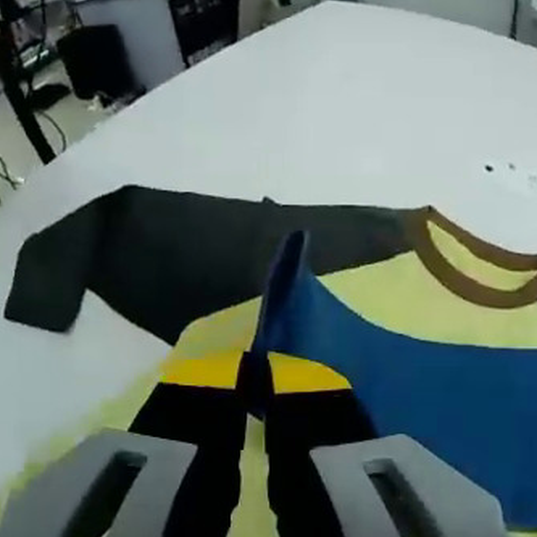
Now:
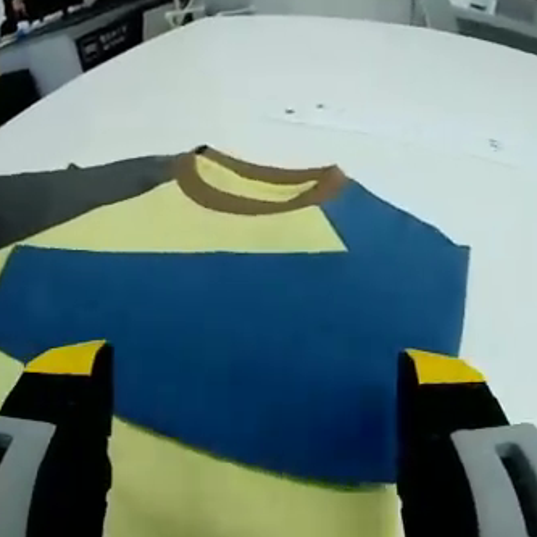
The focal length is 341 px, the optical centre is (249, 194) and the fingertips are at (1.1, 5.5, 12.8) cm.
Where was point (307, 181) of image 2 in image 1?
[529, 269]
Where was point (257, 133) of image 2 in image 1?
[465, 191]
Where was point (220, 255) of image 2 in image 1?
[469, 349]
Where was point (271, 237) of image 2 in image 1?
[505, 331]
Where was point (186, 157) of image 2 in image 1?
[415, 219]
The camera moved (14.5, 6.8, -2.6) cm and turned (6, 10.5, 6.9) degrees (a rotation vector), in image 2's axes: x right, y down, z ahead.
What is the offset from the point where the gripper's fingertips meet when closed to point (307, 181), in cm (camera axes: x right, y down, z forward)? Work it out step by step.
In image 1: (529, 269)
Lens distortion: too large to triangulate
Depth by eye: about 25.9 cm
Right of the camera = (x - centre x) * depth / focal length = (307 - 249) * 25.9 / 341 = 4.4 cm
Down from the camera = (y - centre y) * depth / focal length = (181 - 194) * 25.9 / 341 = -1.0 cm
Offset = (right, down, depth) - fingertips = (4.4, -1.0, 25.9) - (1.1, 5.5, 12.8) = (3.3, -6.5, 13.1) cm
Between the fingers? no
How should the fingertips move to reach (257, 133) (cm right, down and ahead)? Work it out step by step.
In image 1: (465, 191)
Lens distortion: too large to triangulate
Depth by eye: about 33.6 cm
Right of the camera: about 0.8 cm
Down from the camera: about -6.2 cm
Offset = (right, down, depth) - fingertips = (0.8, -6.2, 33.6) - (1.1, 5.5, 12.8) = (-0.3, -11.7, 20.8) cm
Between the fingers? no
